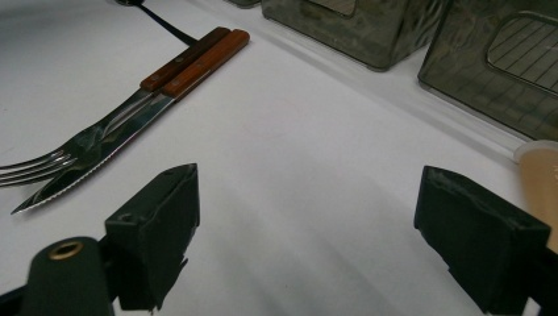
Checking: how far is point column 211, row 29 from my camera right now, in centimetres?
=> Estimated at 27.5 cm.
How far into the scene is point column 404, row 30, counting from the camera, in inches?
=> The depth is 8.0 in.
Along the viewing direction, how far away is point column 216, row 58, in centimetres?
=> That's 22.5 cm.
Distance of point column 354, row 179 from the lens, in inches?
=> Somewhere near 6.2 in.
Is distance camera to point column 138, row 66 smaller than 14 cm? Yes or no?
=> No.
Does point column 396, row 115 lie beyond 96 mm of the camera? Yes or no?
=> Yes.
